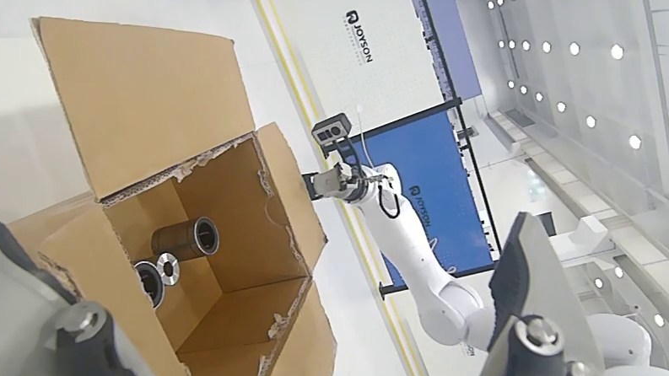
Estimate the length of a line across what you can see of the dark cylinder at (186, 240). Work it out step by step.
True size ≈ 8.4 cm
Endpoints: (153, 250), (217, 232)
Apparent size = √((217 − 153)² + (250 − 232)²) = 66 px
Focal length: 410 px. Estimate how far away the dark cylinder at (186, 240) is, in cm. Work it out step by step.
Depth = focal length × true size / apparent size = 410 × 8.4 / 66 = 52.2 cm
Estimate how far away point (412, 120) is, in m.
3.14
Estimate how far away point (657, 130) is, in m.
5.51
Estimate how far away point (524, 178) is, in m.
6.90
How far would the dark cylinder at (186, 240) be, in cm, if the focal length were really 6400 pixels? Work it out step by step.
Depth = focal length × true size / apparent size = 6400 × 8.4 / 66 = 814.5 cm
